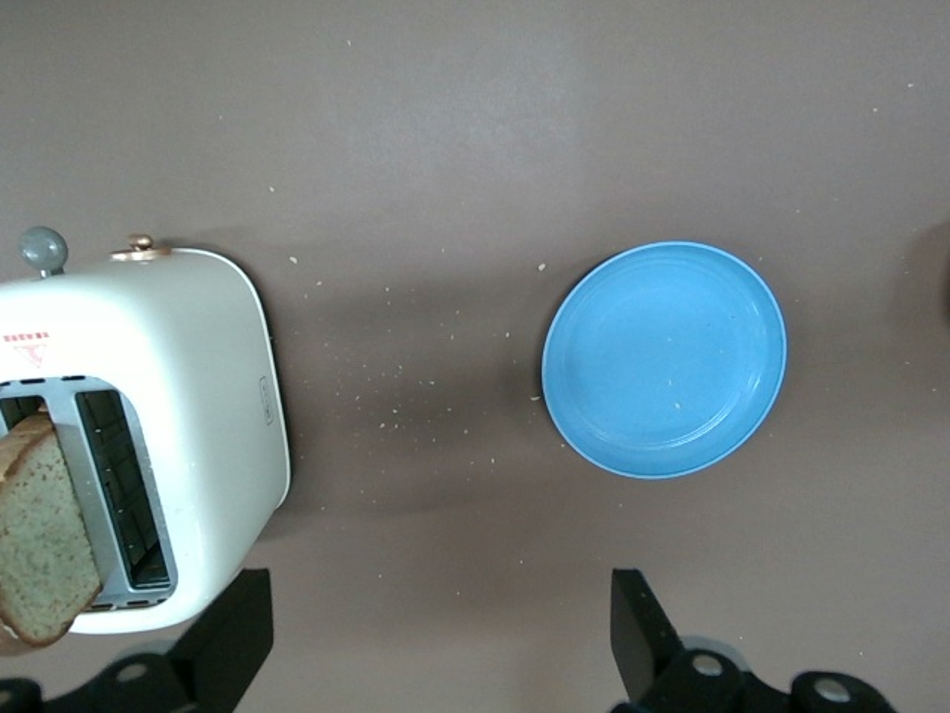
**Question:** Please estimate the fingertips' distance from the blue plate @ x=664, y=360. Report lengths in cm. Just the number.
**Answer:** 36.1

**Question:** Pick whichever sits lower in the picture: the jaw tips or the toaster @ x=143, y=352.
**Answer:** the jaw tips

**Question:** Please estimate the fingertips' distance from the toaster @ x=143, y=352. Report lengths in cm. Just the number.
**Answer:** 23.9

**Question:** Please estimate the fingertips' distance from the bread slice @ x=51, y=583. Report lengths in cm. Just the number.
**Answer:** 26.9

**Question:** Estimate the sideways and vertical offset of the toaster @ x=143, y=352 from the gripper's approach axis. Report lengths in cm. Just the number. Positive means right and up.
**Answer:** (-17.4, 5.4)

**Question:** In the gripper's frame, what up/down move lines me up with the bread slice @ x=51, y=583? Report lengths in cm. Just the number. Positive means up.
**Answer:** -6.9

